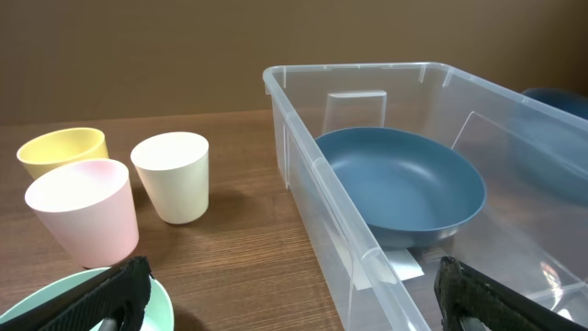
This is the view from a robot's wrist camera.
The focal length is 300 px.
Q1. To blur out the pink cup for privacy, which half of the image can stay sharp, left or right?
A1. right

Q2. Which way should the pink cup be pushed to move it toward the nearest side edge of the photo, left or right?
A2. left

